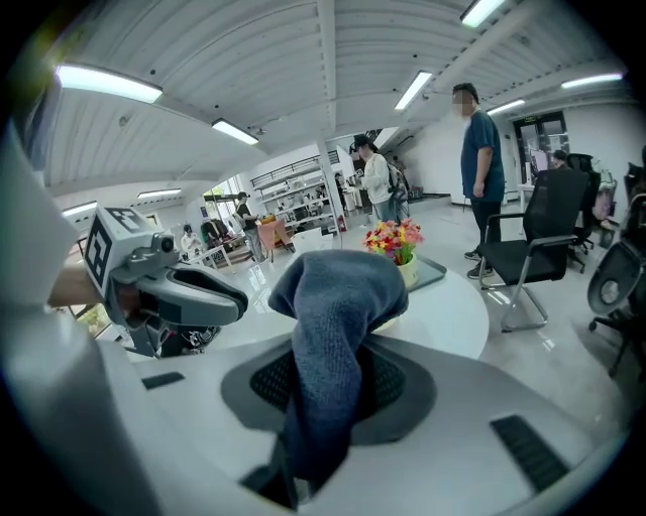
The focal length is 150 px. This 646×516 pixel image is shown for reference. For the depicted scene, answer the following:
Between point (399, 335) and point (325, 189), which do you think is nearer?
point (399, 335)

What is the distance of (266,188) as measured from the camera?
393.0 cm

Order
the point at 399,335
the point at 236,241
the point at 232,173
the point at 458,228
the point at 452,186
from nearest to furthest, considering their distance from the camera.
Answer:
the point at 399,335, the point at 458,228, the point at 452,186, the point at 232,173, the point at 236,241

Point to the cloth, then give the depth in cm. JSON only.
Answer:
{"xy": [339, 303], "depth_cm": 7.5}

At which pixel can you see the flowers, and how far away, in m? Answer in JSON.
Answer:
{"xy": [395, 240], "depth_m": 0.357}

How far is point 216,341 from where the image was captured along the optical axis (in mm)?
1256

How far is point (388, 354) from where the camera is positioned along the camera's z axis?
6.8 centimetres

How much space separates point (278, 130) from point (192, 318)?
3.950 metres

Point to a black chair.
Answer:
(541,242)

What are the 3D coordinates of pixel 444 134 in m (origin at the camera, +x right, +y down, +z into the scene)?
(3.121, -3.246, 2.793)

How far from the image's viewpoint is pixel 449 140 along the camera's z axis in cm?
275.5

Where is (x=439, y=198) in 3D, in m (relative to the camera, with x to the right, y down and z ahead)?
(3.322, -1.723, 3.765)

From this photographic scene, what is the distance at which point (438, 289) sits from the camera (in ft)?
1.181

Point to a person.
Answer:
(481, 170)

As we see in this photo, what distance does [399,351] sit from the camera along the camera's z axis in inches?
2.67

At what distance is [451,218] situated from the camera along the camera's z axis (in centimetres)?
283.1

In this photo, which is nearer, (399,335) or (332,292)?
(332,292)

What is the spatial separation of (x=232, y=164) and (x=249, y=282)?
137.07 inches

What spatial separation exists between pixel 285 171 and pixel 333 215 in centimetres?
237.8

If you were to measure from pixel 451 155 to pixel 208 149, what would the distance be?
5.864 meters

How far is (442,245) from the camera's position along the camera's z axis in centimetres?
196.0
